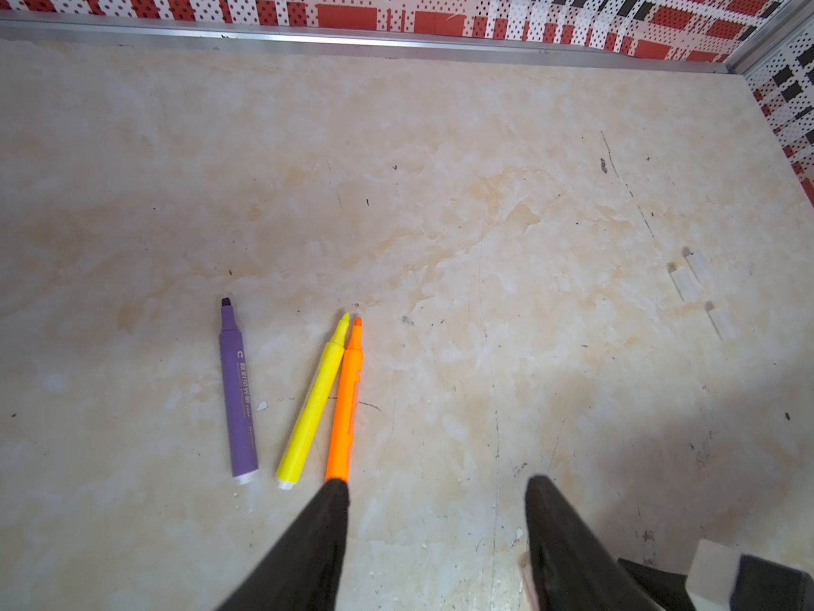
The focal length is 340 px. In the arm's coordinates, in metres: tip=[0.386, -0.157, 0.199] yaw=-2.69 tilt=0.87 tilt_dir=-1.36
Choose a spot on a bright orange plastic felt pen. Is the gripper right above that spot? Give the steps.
Bright orange plastic felt pen: pixel (343, 431)
Where the gripper would land: (370, 462)
Gap right in the picture ≈ -0.023 m
Gap up in the picture ≈ 0.020 m
Picture right, in the arm's axes = (cos(yaw), sin(yaw)) = (cos(-2.69), sin(-2.69)) = (-0.900, -0.436)
Picture up, in the arm's axes = (-sin(yaw), cos(yaw)) = (0.436, -0.900)
Move = gap right × picture right + gap up × picture up = -0.023 × (-0.900, -0.436) + 0.020 × (0.436, -0.900) = (0.029, -0.008) m
Target = tip + move = (0.386, -0.157) + (0.029, -0.008) = (0.415, -0.165) m
Length of the move = √(0.029² + (-0.008)²) = 0.030 m
Lined up (within 0.02 m)? 0.030 ≥ 0.02, so no
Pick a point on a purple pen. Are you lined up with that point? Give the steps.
Purple pen: pixel (231, 340)
Where the gripper would land: (370, 462)
Gap right in the picture ≈ -0.106 m
Gap up in the picture ≈ 0.078 m
Picture right, in the arm's axes = (cos(yaw), sin(yaw)) = (cos(-2.69), sin(-2.69)) = (-0.900, -0.436)
Picture up, in the arm's axes = (-sin(yaw), cos(yaw)) = (0.436, -0.900)
Move = gap right × picture right + gap up × picture up = -0.106 × (-0.900, -0.436) + 0.078 × (0.436, -0.900) = (0.129, -0.024) m
Target = tip + move = (0.386, -0.157) + (0.129, -0.024) = (0.515, -0.181) m
Length of the move = √(0.129² + (-0.024)²) = 0.131 m
Lined up (within 0.02 m)? 0.131 ≥ 0.02, so no
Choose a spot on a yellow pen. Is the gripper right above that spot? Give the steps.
Yellow pen: pixel (302, 436)
Where the gripper would land: (370, 462)
Gap right in the picture ≈ -0.049 m
Gap up in the picture ≈ 0.017 m
Picture right, in the arm's axes = (cos(yaw), sin(yaw)) = (cos(-2.69), sin(-2.69)) = (-0.900, -0.436)
Picture up, in the arm's axes = (-sin(yaw), cos(yaw)) = (0.436, -0.900)
Move = gap right × picture right + gap up × picture up = -0.049 × (-0.900, -0.436) + 0.017 × (0.436, -0.900) = (0.052, 0.006) m
Target = tip + move = (0.386, -0.157) + (0.052, 0.006) = (0.438, -0.151) m
Length of the move = √(0.052² + 0.006²) = 0.052 m
Lined up (within 0.02 m)? 0.052 ≥ 0.02, so no
